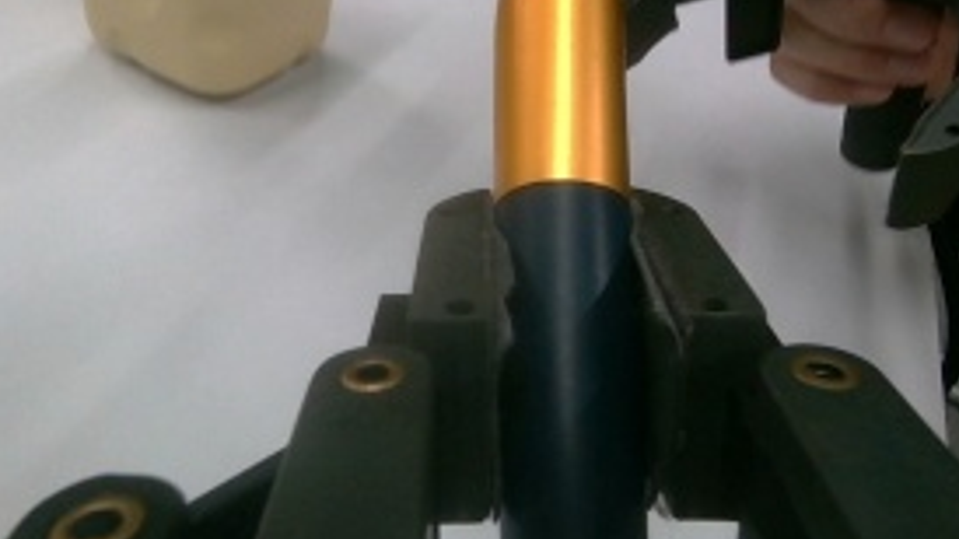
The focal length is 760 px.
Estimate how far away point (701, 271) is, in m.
0.077
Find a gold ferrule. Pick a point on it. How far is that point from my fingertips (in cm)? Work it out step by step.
Where the fingertips would meet: at (549, 257), depth ≈ 11.4 cm
Gold ferrule: at (558, 36), depth ≈ 9.0 cm
Ahead = object depth − fingertip depth = 9.0 − 11.4 = -2.4 cm
Right of the fingertips ≈ -0.1 cm
Down from the fingertips ≈ -2.8 cm
Distance = √(ahead² + right² + down²) = √((-2.4)² + (-0.1)² + (-2.8)²) = 3.7 cm
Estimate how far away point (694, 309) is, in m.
0.069
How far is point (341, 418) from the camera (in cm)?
6.1
